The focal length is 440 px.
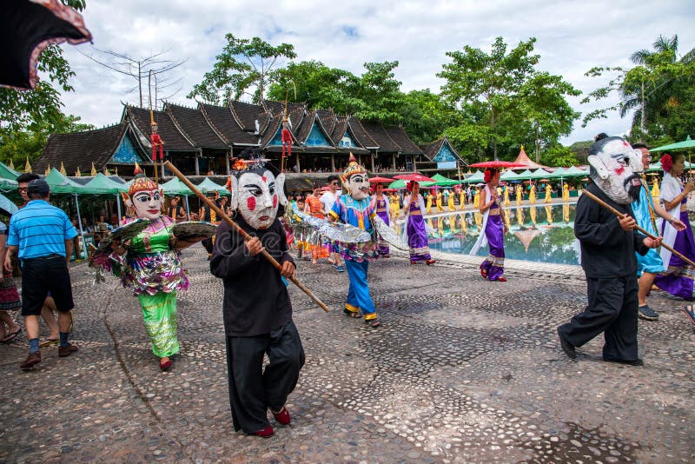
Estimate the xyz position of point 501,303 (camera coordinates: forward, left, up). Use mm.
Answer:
(5691, -1990, -925)

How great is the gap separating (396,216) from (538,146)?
22321mm

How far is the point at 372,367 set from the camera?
3.82 m

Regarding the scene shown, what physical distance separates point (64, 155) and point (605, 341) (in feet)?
90.7

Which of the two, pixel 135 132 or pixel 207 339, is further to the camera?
pixel 135 132

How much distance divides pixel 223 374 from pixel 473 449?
85.9 inches

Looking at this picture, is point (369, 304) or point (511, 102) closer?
point (369, 304)

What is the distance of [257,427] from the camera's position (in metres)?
2.74

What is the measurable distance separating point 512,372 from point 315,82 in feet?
138

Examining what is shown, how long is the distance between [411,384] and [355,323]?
1822mm

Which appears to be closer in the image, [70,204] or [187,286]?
[187,286]

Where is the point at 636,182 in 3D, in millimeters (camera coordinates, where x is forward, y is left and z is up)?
(3553, -2327, 395)

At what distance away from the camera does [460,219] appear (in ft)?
70.3

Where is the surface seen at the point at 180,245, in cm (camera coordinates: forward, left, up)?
(432, 164, -13)

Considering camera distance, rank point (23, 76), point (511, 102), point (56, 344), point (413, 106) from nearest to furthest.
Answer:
point (23, 76)
point (56, 344)
point (511, 102)
point (413, 106)

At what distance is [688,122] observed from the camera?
30531mm

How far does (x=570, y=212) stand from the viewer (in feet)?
69.4

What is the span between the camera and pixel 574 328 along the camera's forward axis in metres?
3.66

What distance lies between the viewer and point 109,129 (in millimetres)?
24344

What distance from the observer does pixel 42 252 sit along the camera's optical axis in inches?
171

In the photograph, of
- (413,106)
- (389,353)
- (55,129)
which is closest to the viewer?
(389,353)

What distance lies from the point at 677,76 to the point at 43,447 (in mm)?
39419

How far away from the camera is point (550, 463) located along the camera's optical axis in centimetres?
237
